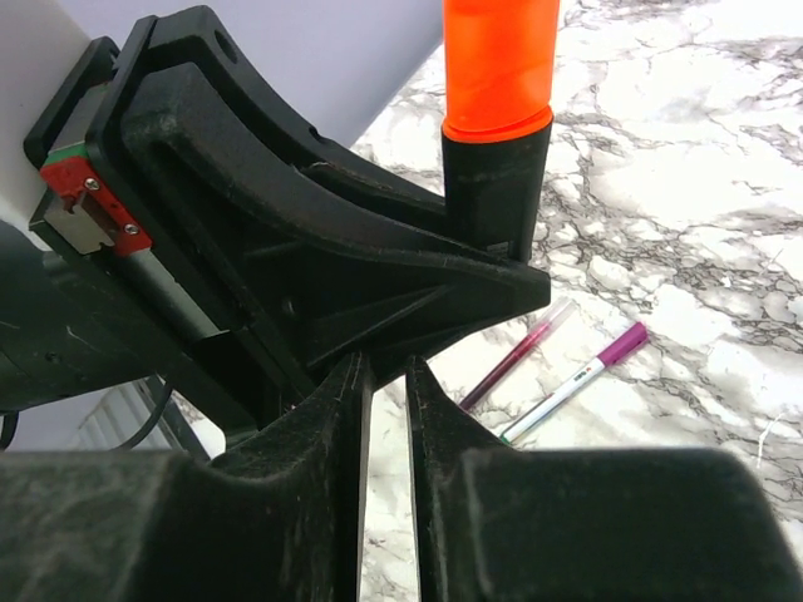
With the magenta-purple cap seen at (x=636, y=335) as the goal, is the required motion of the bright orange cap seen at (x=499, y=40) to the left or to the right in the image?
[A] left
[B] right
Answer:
B
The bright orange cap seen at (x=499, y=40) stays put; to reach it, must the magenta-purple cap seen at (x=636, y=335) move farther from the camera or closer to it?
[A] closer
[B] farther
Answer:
A
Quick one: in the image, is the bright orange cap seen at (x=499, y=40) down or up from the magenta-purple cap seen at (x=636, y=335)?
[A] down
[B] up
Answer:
B
